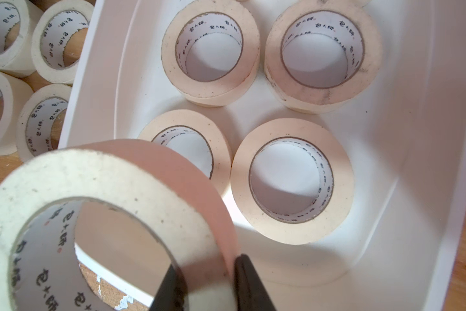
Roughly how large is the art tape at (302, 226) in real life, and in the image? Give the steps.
Physical size: about 10.4 cm
Opposite edges: (242, 214), (342, 147)
Size in pixels = sqrt((342 - 242)^2 + (214 - 147)^2) = 120 px
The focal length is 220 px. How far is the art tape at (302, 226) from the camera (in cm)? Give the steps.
Depth = focal length * physical size / size in pixels = 220 * 10.4 / 120 = 19.1 cm
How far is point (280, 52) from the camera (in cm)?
21.0
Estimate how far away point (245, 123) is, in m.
0.242
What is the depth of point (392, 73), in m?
0.219
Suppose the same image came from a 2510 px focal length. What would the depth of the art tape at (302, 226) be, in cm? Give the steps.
Depth = focal length * physical size / size in pixels = 2510 * 10.4 / 120 = 217.5 cm
